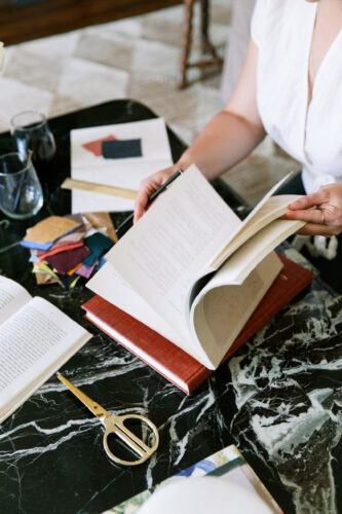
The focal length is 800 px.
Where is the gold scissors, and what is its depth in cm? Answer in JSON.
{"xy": [117, 428], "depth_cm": 94.0}
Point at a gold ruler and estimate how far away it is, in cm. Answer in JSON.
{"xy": [99, 188], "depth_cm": 130.1}
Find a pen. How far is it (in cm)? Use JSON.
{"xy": [152, 197], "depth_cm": 114.6}
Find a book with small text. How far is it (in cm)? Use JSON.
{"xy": [196, 268], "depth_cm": 100.0}
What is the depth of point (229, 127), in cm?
132.6
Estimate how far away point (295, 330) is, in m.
1.047
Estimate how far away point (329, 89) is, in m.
1.207
